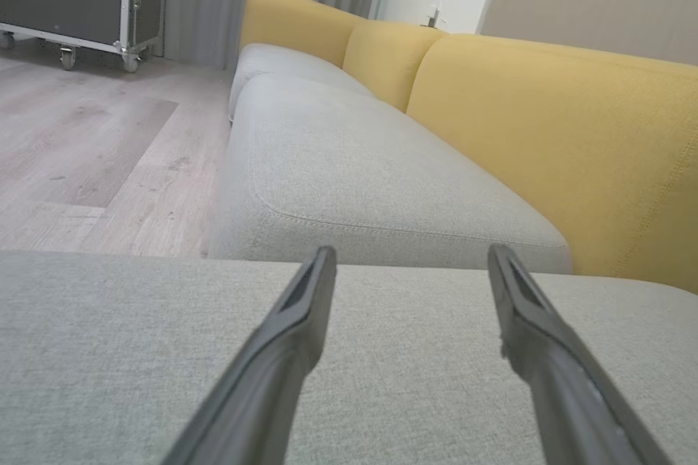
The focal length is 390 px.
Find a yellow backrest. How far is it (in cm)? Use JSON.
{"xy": [633, 142], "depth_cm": 65.5}
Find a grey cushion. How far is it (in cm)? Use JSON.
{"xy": [340, 178], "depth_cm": 54.8}
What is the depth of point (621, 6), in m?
1.073
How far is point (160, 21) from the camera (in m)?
2.589
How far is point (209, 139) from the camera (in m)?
1.565
